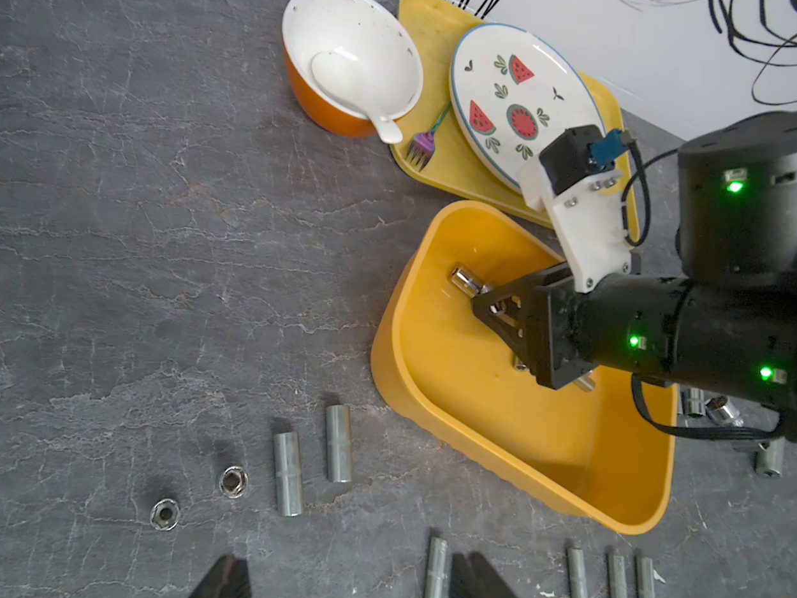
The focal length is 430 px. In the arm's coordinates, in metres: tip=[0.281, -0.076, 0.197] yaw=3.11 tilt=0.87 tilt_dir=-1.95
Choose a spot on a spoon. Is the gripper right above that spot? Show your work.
Spoon: at (337, 71)
Spot straight below the gripper: (232, 517)
Offset right in the image ≈ 0.059 m
Offset up in the image ≈ 0.338 m
Image right, in the arm's axes = (cos(yaw), sin(yaw)) = (cos(3.11), sin(3.11)) = (-1.000, 0.032)
Image up, in the arm's axes = (-sin(yaw), cos(yaw)) = (-0.032, -1.000)
Move = offset right * image right + offset up * image up = 0.059 * (-1.000, 0.032) + 0.338 * (-0.032, -1.000) = (-0.070, -0.336) m
New position = tip + move = (0.281, -0.076) + (-0.070, -0.336) = (0.211, -0.412) m
Distance to move = sqrt((-0.070)^2 + (-0.336)^2) = 0.343 m
Lined up (within 0.02 m)? 0.343 >= 0.02, so no
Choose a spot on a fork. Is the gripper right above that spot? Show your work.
Fork: at (423, 145)
Spot straight below the gripper: (232, 517)
Offset right in the image ≈ 0.147 m
Offset up in the image ≈ 0.297 m
Image right, in the arm's axes = (cos(yaw), sin(yaw)) = (cos(3.11), sin(3.11)) = (-1.000, 0.032)
Image up, in the arm's axes = (-sin(yaw), cos(yaw)) = (-0.032, -1.000)
Move = offset right * image right + offset up * image up = 0.147 * (-1.000, 0.032) + 0.297 * (-0.032, -1.000) = (-0.157, -0.292) m
New position = tip + move = (0.281, -0.076) + (-0.157, -0.292) = (0.124, -0.368) m
Distance to move = sqrt((-0.157)^2 + (-0.292)^2) = 0.332 m
Lined up (within 0.02 m)? 0.332 >= 0.02, so no
